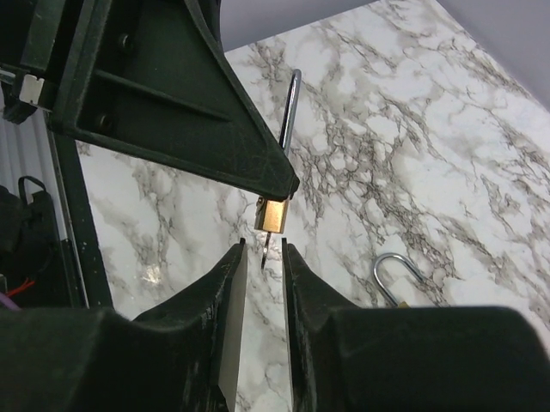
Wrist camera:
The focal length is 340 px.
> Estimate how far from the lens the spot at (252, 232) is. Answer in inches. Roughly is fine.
18 inches
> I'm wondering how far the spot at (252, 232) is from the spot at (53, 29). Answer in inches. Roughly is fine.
14 inches
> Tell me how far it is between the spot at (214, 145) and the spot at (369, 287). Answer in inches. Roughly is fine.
14 inches
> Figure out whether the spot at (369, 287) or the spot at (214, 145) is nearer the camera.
the spot at (214, 145)
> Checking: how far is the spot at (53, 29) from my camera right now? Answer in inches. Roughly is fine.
4 inches
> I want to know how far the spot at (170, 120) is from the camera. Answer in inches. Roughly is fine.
5 inches
